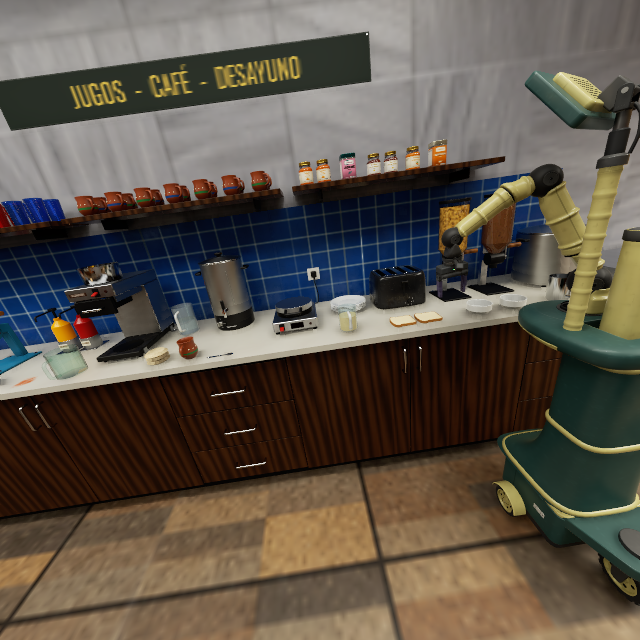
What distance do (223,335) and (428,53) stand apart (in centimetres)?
185.4

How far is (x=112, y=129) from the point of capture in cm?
140.5

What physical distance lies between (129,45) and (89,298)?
124.9 cm

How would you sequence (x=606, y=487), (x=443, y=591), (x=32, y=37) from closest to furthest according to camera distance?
(x=606, y=487)
(x=443, y=591)
(x=32, y=37)

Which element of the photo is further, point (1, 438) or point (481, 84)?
point (481, 84)

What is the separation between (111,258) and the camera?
1.626 metres

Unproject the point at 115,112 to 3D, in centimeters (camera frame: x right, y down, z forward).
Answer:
(-106.3, -107.9, 137.5)

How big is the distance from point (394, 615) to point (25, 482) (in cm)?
192.2

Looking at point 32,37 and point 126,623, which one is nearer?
point 126,623

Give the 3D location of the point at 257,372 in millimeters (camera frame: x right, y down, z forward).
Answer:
(-300, 252, 1270)

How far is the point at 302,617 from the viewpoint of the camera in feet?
3.384

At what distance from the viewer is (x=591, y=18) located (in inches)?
54.13

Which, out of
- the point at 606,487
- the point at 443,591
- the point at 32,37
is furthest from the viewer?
the point at 32,37

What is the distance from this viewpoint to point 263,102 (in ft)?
4.619

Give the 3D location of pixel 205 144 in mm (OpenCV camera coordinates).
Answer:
(-631, -967, 1458)

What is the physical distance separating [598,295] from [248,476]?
1867 millimetres

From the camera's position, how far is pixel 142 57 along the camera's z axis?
4.296 ft

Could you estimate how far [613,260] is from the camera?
1.580 m

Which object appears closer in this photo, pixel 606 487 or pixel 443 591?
pixel 606 487

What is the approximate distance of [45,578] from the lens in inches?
50.11

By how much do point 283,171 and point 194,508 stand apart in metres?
1.990

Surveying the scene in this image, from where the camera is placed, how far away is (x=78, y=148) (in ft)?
4.674

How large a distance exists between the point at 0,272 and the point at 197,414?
5.112 feet
